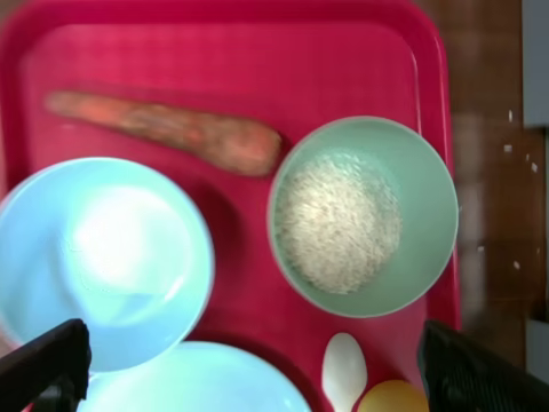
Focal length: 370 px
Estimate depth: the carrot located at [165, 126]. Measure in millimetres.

222mm

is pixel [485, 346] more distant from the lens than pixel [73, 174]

yes

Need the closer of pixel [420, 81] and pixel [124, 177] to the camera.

pixel [124, 177]

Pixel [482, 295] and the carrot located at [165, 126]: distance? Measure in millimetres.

268mm

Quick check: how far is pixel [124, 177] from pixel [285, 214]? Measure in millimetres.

103mm

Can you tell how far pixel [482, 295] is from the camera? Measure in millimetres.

296mm

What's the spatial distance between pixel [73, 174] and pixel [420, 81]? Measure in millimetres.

244mm

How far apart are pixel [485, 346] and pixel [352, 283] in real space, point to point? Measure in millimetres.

135mm

